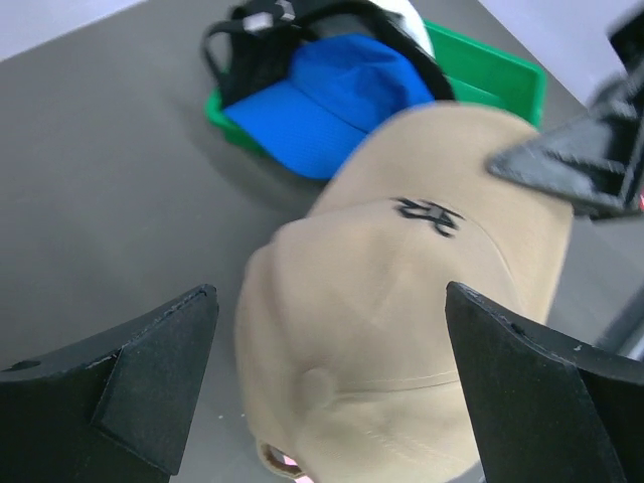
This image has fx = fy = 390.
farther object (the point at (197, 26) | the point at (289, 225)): The point at (197, 26)
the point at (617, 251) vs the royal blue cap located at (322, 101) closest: The royal blue cap located at (322, 101)
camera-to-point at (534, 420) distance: 8.3 centimetres
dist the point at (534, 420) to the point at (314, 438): 12.9 centimetres
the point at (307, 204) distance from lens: 46.8 centimetres
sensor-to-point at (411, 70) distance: 37.6 centimetres
